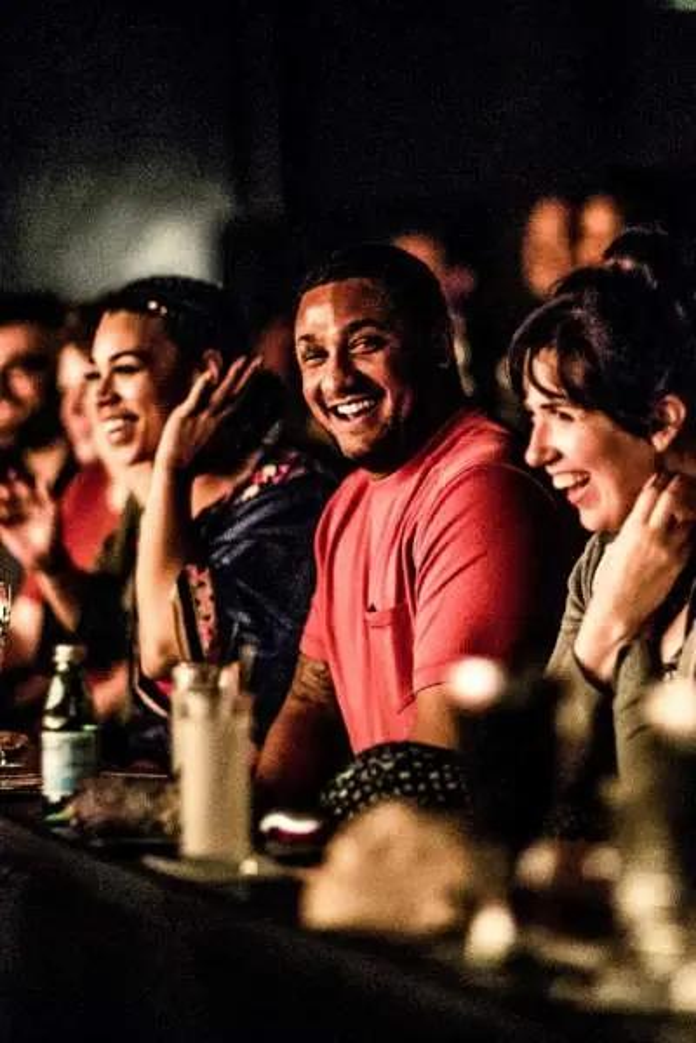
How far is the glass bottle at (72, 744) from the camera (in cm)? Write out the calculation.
Edges: (69, 643), (69, 821)
True span ~ 22.2 cm
Apparent span = 821 - 643 = 178 px
Focal length ~ 3910 px
Distance from the camera = focal length * true span / apparent span = 3910 * 22.2 / 178 = 487.7 cm
